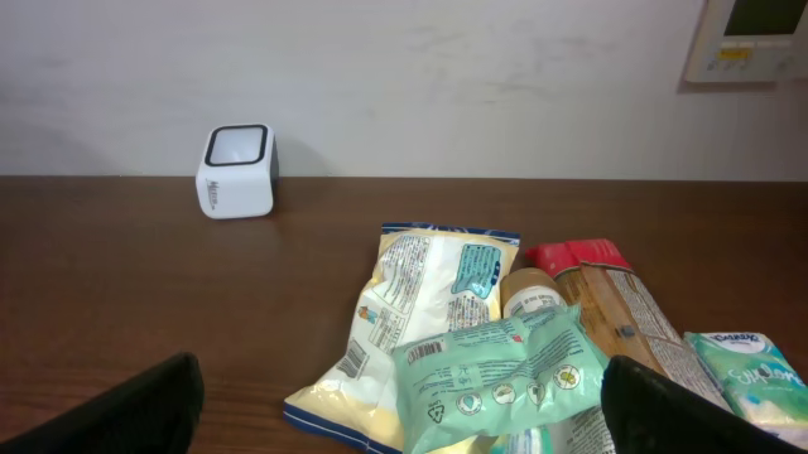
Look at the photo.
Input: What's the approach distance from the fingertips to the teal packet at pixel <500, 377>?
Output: About 0.097 meters.
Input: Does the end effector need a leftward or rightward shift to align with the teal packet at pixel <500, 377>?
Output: Right.
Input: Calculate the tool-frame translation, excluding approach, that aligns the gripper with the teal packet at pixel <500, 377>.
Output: Right by 0.054 meters, then down by 0.097 meters.
